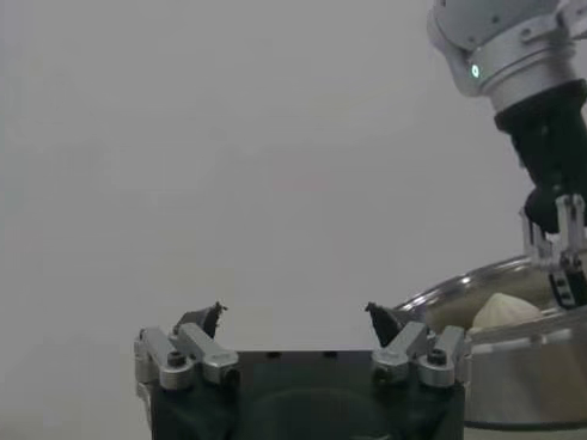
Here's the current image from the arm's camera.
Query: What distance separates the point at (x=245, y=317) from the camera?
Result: approximately 673 millimeters
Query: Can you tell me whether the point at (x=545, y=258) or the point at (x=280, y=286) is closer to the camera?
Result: the point at (x=545, y=258)
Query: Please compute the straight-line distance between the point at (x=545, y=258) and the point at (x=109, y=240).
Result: approximately 632 millimeters
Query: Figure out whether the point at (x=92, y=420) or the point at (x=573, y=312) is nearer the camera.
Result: the point at (x=573, y=312)
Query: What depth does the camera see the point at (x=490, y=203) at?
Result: approximately 700 millimeters
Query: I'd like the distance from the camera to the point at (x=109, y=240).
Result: approximately 671 millimeters
